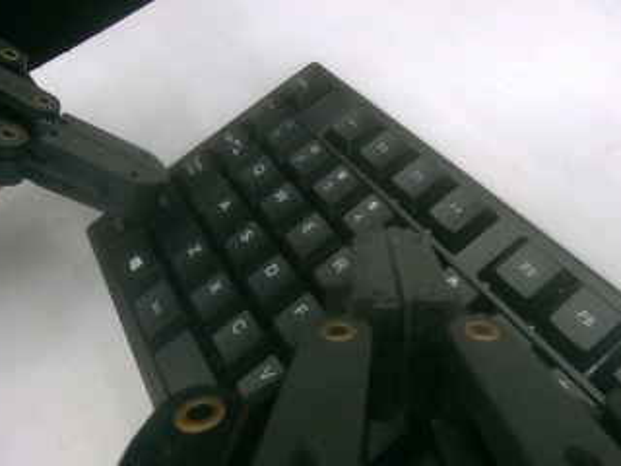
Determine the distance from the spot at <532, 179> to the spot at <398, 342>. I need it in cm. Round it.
They're about 11 cm apart.
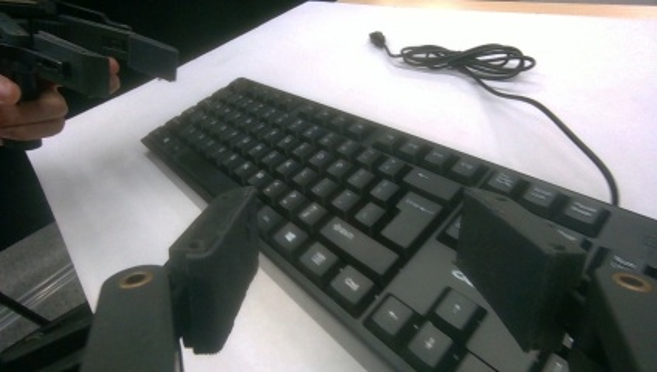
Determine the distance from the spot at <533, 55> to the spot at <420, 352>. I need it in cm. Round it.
They're about 31 cm apart.
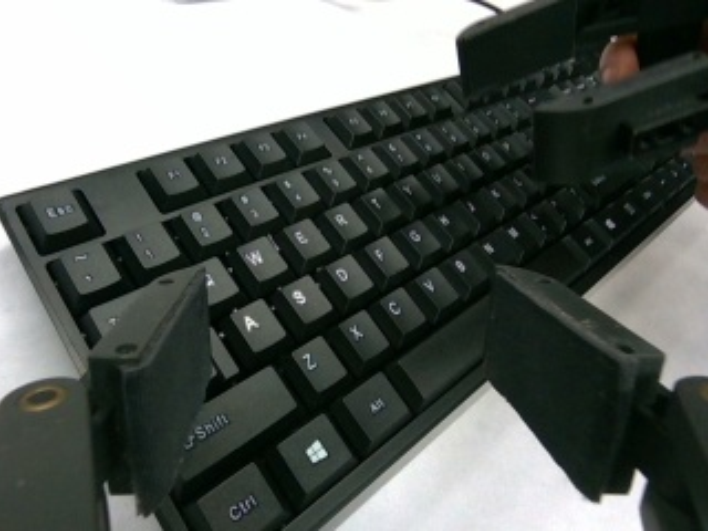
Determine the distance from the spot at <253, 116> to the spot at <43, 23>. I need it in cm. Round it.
They're about 10 cm apart.
